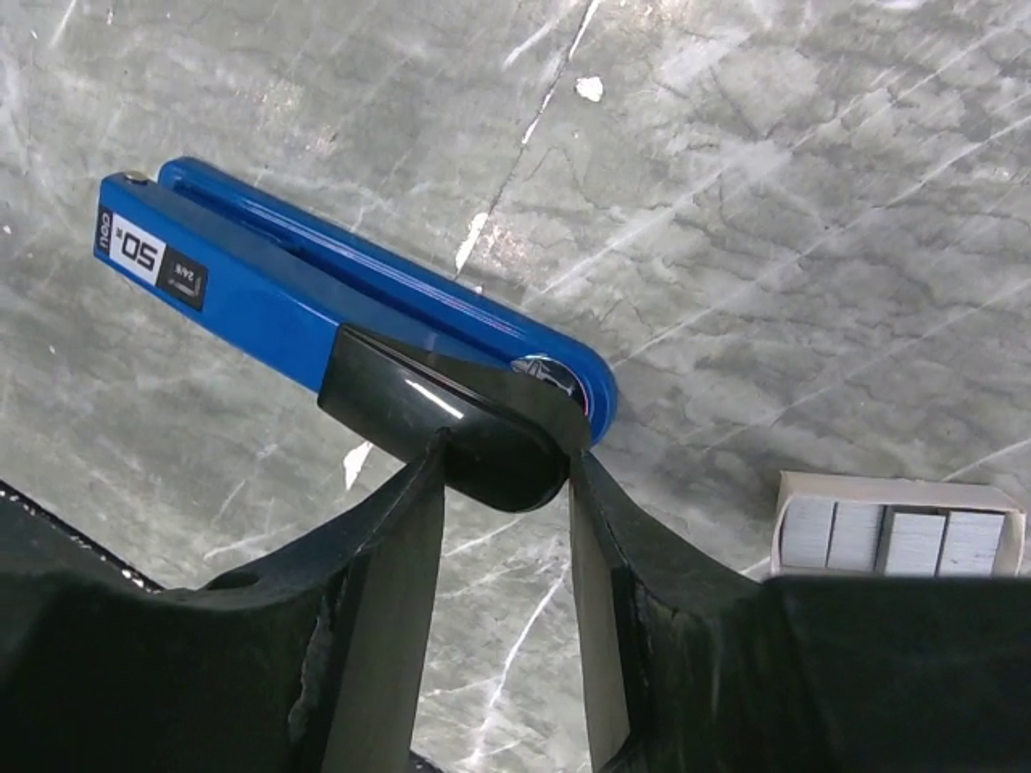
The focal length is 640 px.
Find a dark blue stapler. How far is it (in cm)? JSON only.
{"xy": [406, 355], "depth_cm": 14.8}
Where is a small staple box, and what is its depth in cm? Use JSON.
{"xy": [843, 524], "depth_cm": 17.1}
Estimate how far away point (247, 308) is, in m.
0.158
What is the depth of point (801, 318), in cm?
16.5
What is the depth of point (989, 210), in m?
0.145
